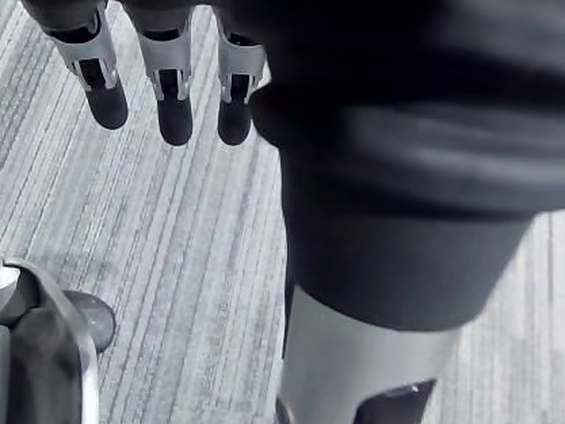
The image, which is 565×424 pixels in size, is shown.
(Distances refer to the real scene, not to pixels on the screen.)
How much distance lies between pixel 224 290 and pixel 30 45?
323 millimetres

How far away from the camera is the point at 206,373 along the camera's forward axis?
414mm

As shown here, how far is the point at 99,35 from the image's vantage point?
0.379 ft

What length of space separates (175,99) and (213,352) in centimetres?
33.2

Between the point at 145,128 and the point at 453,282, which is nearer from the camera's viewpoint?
the point at 453,282

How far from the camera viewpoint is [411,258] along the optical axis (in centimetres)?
6.2

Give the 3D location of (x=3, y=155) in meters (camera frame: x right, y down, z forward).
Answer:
(-0.262, -0.053, 0.362)

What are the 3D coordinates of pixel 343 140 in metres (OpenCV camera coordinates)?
(0.008, -0.010, 0.056)

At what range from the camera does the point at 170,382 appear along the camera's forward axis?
0.397 meters

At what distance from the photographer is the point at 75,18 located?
9.2cm

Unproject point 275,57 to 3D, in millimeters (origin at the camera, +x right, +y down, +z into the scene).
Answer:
(-1, -23, 60)

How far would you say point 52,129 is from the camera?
387mm

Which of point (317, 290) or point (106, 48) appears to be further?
point (106, 48)

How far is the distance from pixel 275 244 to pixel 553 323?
1.736 ft

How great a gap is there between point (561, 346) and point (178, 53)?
80.7 cm

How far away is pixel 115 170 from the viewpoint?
0.408 metres

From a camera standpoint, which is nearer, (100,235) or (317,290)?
(317,290)

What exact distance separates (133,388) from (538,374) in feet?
2.003

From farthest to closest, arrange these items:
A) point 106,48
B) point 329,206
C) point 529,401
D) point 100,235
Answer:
point 529,401
point 100,235
point 106,48
point 329,206

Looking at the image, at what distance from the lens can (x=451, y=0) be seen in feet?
0.150

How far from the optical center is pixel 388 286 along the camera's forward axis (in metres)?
0.064

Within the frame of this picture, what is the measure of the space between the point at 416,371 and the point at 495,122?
0.153 ft

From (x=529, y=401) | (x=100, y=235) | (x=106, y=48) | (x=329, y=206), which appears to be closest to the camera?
(x=329, y=206)
